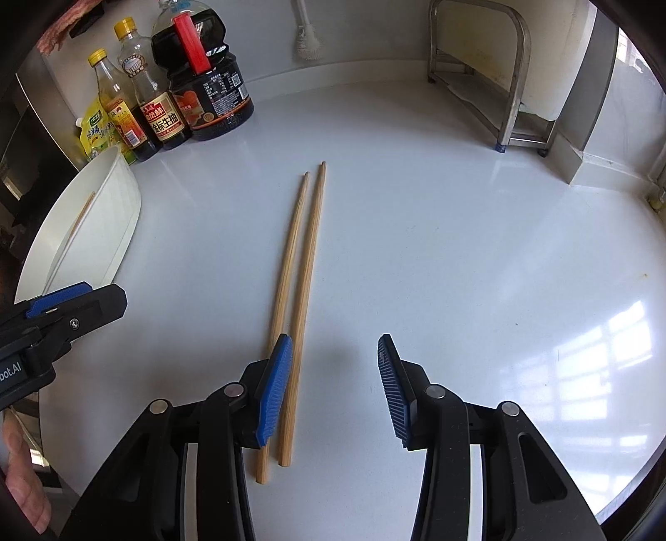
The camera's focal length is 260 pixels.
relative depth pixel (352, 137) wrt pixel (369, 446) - 11 cm
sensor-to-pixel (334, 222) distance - 18 cm
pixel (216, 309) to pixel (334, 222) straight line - 11 cm
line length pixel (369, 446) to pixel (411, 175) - 20 cm
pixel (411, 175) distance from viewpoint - 20 cm
